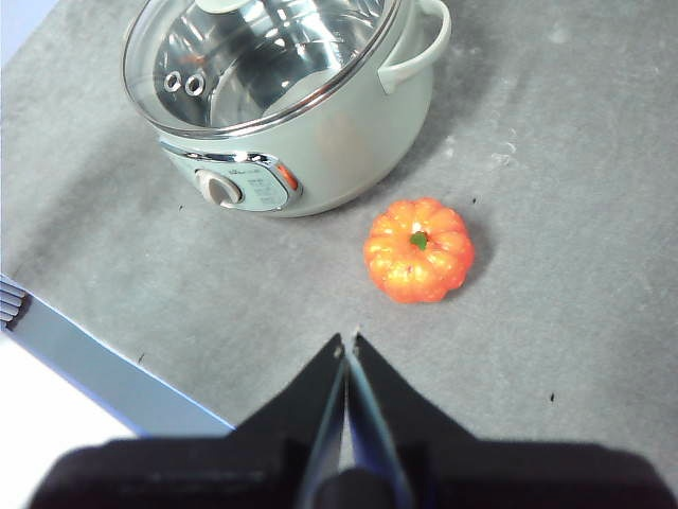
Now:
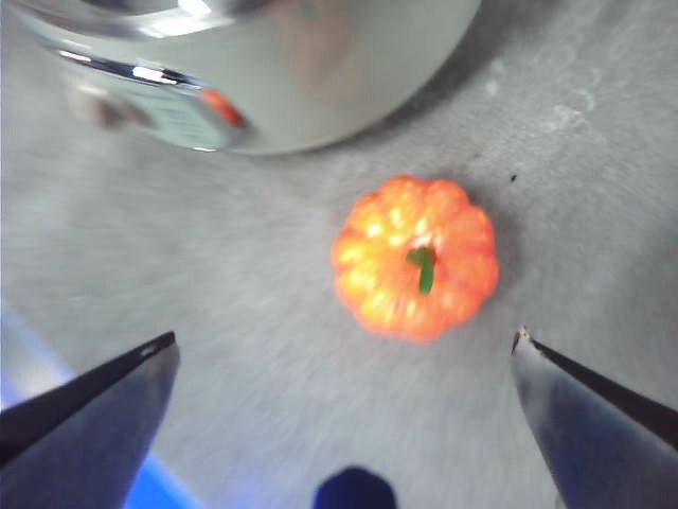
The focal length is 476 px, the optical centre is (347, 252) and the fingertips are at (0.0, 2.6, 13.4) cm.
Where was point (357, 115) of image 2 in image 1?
[365, 174]
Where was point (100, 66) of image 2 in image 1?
[212, 158]
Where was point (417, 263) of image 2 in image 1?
[416, 242]
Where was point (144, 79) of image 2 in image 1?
[239, 161]
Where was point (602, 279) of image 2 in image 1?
[545, 247]
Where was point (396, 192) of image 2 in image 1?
[397, 207]
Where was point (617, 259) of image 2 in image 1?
[551, 233]
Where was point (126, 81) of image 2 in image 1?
[228, 164]
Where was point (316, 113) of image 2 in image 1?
[339, 176]
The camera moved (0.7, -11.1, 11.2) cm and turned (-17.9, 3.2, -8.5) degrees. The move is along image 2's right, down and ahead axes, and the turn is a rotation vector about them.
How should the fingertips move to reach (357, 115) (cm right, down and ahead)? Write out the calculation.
Match in image 1: (365, 174)
Lens distortion: small
With the camera's turn undone = (365, 174) rotated by (17.9, -3.2, 8.5) degrees = (363, 10)
Disparity in y = 10 - 115 = -105 px
Pixels from centre = 10 - 252 = -242 px
Depth = (focal length * move down - pixels from centre * move ahead) / disparity = (476 * (-11.1) - (-242) * 11.2) / (-105) = (-5283.6 - (-2710.4)) / (-105) = -2573.2 / (-105) = 24.5 cm
Right of the camera = (x - centre x) * depth / focal length = (357 - 347) * 24.5 / 476 = 0.5 cm
Down from the camera = (y - centre y) * depth / focal length = (115 - 252) * 24.5 / 476 = -7.1 cm
From the fingertips = (right, down, depth) - fingertips = (0.5, -7.1, 24.5) - (0.0, 2.6, 13.4) = (0.5, -9.7, 11.1) cm
Would the fingertips close on that exact spot? no
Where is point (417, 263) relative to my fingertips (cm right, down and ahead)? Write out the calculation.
Match in image 1: (416, 242)
Lens distortion: small
With the camera's turn undone = (416, 242) rotated by (17.9, -3.2, 8.5) degrees = (404, 97)
Disparity in y = 97 - 263 = -166 px
Pixels from centre = 97 - 252 = -155 px
Depth = (focal length * move down - pixels from centre * move ahead) / disparity = (476 * (-11.1) - (-155) * 11.2) / (-166) = (-5283.6 - (-1736)) / (-166) = -3547.6 / (-166) = 21.4 cm
Right of the camera = (x - centre x) * depth / focal length = (417 - 347) * 21.4 / 476 = 3.1 cm
Down from the camera = (y - centre y) * depth / focal length = (263 - 252) * 21.4 / 476 = 0.5 cm
From the fingertips = (right, down, depth) - fingertips = (3.1, 0.5, 21.4) - (0.0, 2.6, 13.4) = (3.1, -2.1, 8.0) cm
Would the fingertips close on that exact spot? no
